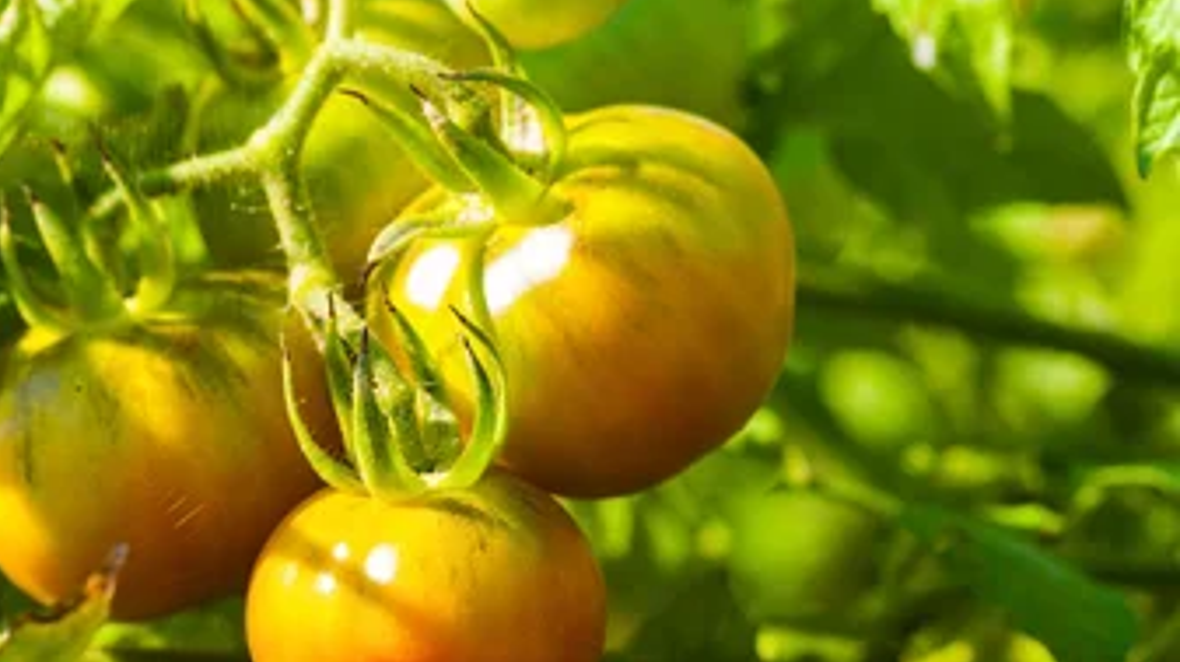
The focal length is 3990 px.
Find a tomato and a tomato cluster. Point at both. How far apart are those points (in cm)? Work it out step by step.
Tomato: at (621, 302), depth: about 54.8 cm
Tomato cluster: at (526, 271), depth: about 55.3 cm
Gap across the image: about 1.4 cm
Depth gap = 55.3 - 54.8 = 0.5 cm
Distance = sqrt(gap across the image^2 + depth gap^2) = sqrt(1.4^2 + 0.5^2) = 1.5 cm
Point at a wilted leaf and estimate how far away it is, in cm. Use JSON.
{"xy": [26, 54], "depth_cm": 61.6}
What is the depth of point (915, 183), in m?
0.766
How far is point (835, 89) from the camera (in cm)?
74.6
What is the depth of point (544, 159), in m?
0.562
